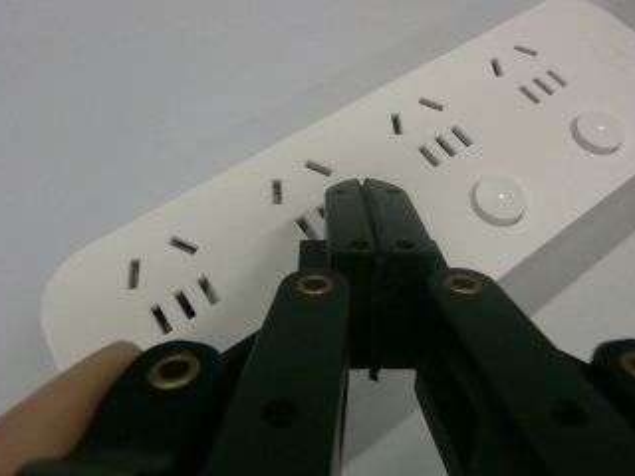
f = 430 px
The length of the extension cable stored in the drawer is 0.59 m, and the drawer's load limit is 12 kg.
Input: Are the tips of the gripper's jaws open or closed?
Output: Closed together
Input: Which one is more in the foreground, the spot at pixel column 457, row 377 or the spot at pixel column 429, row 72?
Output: The spot at pixel column 457, row 377
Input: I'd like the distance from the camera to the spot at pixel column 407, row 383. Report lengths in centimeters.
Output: 12.8 centimetres
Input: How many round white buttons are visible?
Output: Two
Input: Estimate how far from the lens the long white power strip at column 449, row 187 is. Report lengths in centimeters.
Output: 12.1 centimetres
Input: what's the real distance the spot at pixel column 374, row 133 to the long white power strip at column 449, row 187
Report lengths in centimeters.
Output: 2.8 centimetres
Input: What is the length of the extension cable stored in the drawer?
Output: The extension cable stored in the drawer is 0.59 m long.
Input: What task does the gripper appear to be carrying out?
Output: Reaching towards a power strip
